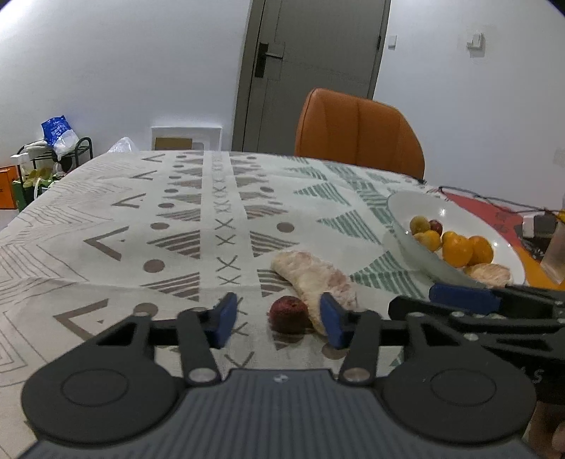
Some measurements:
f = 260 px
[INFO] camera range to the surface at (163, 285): 18.4 centimetres
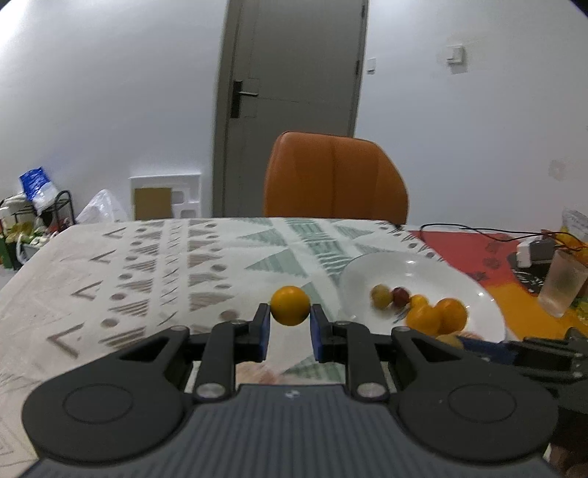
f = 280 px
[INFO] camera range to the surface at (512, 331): 27.6 centimetres
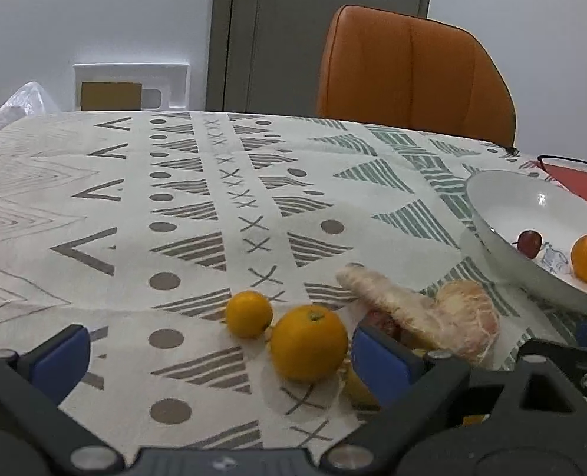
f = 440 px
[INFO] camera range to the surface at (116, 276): 24.9 centimetres
